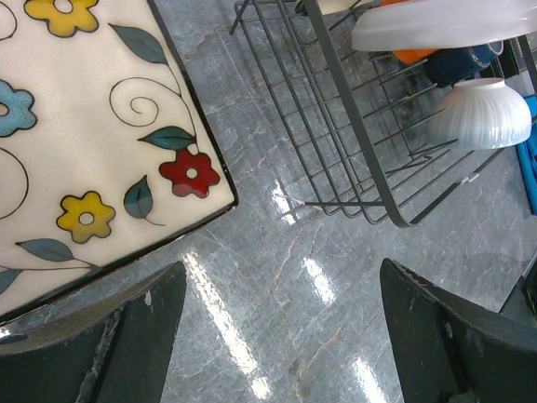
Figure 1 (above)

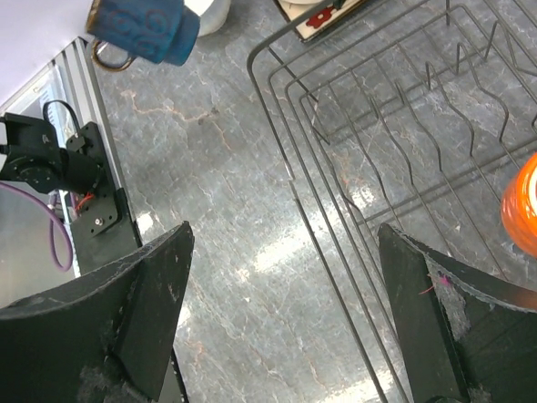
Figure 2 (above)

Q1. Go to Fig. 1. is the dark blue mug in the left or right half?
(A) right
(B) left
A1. A

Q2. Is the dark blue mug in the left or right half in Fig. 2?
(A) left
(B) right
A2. A

